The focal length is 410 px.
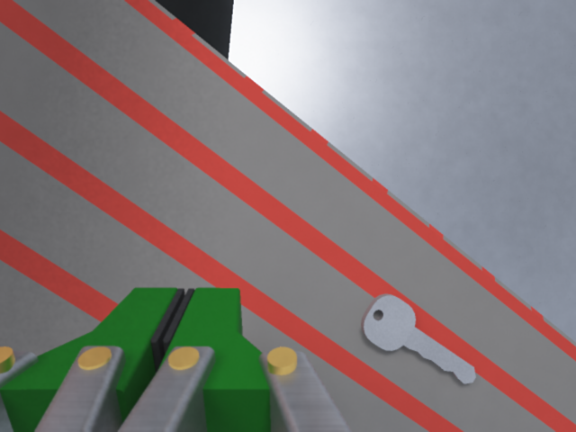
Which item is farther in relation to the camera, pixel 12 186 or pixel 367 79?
pixel 367 79

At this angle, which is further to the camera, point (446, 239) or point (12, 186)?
point (446, 239)

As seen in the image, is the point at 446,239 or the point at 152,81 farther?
the point at 446,239

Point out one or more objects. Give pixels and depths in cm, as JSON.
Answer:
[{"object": "key", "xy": [405, 333], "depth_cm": 15.0}]

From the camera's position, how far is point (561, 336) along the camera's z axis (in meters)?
0.17

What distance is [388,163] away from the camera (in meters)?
0.92

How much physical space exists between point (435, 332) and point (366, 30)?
0.89 metres

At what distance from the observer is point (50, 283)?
5.22 inches

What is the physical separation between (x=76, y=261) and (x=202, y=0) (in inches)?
12.56

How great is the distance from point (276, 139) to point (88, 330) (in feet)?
0.29

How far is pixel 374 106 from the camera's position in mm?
910

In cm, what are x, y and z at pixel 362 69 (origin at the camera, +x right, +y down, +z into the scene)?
(16.6, -32.5, 90.3)

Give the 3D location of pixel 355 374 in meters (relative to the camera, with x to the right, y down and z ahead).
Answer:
(0.025, 0.059, 0.150)

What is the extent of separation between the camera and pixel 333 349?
0.15 m

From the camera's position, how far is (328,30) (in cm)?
88.9

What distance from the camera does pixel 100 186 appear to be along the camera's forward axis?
13.4 cm

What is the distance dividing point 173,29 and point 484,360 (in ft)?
0.55

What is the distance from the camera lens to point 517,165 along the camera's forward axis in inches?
38.42
